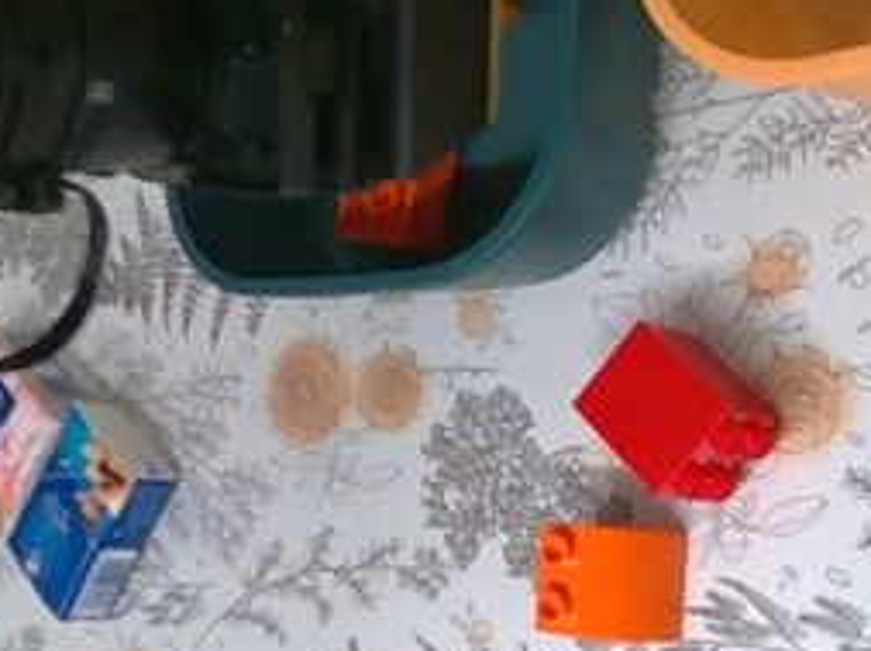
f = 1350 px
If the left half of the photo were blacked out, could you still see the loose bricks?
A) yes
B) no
A
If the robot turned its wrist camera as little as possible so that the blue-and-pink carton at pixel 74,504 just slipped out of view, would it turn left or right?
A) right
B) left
A
